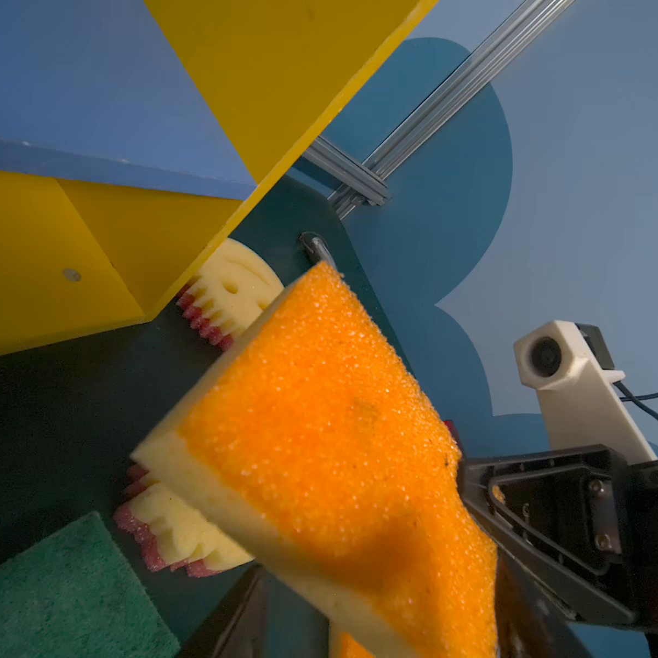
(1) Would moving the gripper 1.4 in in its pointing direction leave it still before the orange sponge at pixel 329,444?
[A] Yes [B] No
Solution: [B]
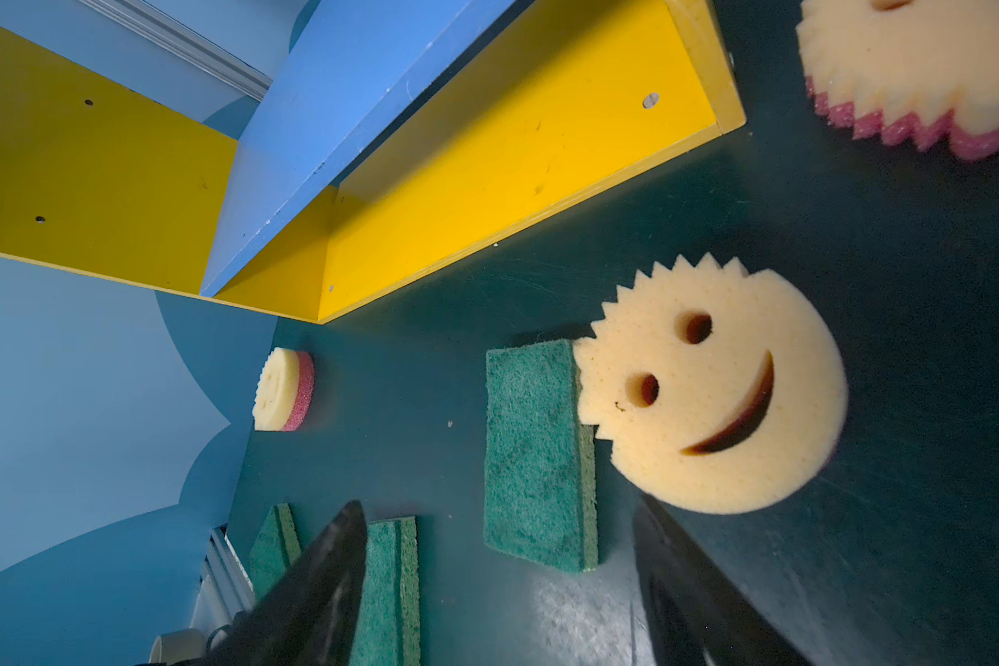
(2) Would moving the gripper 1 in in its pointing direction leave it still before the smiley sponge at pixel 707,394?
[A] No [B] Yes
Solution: [B]
